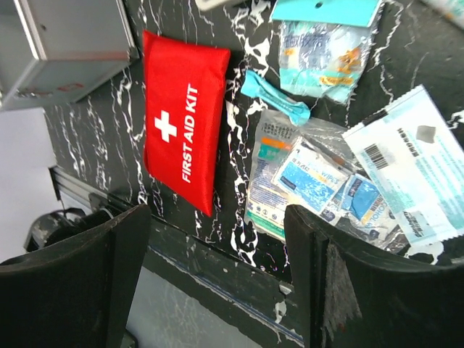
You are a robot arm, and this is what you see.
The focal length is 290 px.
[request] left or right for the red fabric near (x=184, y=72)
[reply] From what I can see, left.
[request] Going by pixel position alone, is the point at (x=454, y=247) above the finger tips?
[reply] No.
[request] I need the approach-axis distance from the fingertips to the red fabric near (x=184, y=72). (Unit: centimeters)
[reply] Around 18.1 cm to go.
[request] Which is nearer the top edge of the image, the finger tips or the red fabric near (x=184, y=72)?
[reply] The red fabric near (x=184, y=72) is closer to the top edge than the finger tips.
